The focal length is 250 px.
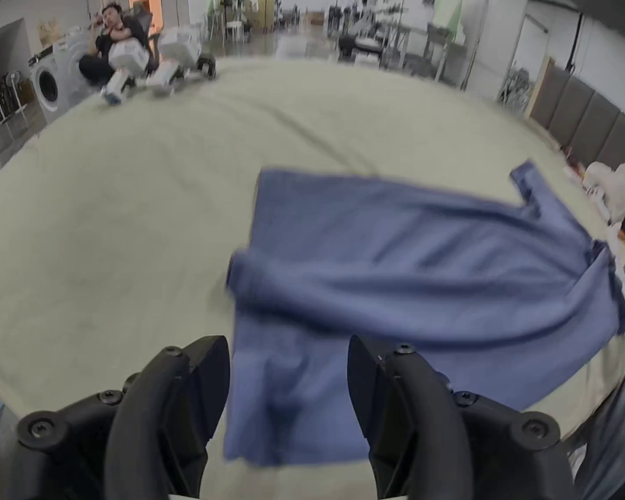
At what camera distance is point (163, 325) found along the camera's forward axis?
0.170 metres

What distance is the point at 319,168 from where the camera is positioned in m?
0.311

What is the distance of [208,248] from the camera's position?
0.721 ft

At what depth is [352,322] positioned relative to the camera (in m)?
0.188

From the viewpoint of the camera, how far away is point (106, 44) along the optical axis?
0.972 meters

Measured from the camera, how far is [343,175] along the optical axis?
308 mm

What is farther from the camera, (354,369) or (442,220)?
(442,220)

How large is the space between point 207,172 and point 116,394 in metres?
0.282

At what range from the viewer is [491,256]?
0.839 feet

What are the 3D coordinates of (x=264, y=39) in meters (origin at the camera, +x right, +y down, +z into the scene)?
(-0.924, -4.482, 3.912)

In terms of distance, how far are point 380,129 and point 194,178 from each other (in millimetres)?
337

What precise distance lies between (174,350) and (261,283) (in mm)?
105

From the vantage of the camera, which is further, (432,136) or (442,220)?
(432,136)

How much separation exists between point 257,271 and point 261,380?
81 millimetres

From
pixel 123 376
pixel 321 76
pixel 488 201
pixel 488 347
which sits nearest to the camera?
pixel 123 376

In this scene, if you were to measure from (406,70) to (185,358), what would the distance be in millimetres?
4281

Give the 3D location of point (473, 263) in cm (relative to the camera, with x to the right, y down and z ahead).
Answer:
(18.3, 1.9, 24.7)

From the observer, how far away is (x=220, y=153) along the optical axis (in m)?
0.314

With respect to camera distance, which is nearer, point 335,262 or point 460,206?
point 335,262

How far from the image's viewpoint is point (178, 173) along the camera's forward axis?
0.281m

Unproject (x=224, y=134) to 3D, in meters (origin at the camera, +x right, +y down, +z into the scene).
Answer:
(-0.139, -0.184, 0.349)

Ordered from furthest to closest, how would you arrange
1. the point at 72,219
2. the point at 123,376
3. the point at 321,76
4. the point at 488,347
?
the point at 321,76, the point at 72,219, the point at 488,347, the point at 123,376

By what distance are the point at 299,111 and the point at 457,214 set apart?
1.108 feet
